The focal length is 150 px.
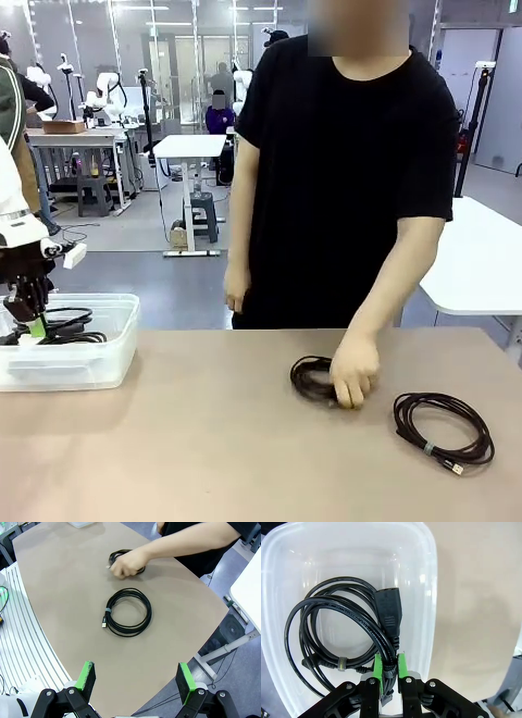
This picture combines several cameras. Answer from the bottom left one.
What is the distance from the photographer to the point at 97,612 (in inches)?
18.15

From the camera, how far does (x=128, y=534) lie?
656 millimetres

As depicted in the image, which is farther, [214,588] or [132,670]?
[214,588]

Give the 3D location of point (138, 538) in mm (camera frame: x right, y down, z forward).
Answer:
(35, -412, 643)

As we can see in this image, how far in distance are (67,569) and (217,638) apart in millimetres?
1125

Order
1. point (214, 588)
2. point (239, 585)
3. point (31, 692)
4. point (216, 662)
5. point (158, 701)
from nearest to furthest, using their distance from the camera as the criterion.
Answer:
1. point (31, 692)
2. point (239, 585)
3. point (158, 701)
4. point (216, 662)
5. point (214, 588)

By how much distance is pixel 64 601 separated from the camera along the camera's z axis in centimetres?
46.9

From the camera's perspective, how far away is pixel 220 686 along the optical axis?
1210mm

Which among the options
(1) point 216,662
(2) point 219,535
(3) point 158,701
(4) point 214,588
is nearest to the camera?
(2) point 219,535

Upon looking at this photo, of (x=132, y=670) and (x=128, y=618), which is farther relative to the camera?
(x=128, y=618)

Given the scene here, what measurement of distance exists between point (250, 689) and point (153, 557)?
1.802 metres

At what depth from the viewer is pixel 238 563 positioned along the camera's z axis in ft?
6.946

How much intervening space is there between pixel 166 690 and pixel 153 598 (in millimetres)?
1009

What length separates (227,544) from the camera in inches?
14.81

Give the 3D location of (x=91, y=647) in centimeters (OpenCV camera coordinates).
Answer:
(-11.5, 7.2, 41.2)

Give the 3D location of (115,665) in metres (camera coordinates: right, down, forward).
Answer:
(-0.042, 0.116, 0.397)

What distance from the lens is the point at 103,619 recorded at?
1.443 ft

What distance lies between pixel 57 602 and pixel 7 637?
1.275 ft

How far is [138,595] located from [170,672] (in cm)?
25.9

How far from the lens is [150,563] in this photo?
1.868ft

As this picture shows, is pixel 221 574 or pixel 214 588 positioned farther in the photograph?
pixel 221 574

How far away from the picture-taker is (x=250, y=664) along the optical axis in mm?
1309

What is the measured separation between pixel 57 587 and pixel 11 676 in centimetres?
45.1
